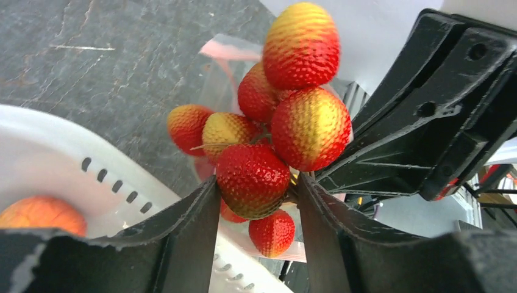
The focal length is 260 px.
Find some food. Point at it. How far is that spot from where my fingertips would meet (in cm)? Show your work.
Where the fingertips would meet: pixel (259, 180), depth: about 14.9 cm
Food: pixel (272, 229), depth: about 19.4 cm
Ahead = object depth - fingertip depth = 19.4 - 14.9 = 4.5 cm
Right of the fingertips: about 0.9 cm
Down from the fingertips: about 4.2 cm
Distance = sqrt(ahead^2 + right^2 + down^2) = sqrt(4.5^2 + 0.9^2 + 4.2^2) = 6.2 cm
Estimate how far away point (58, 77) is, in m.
0.31
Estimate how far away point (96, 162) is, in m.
0.17
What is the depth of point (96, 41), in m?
0.35
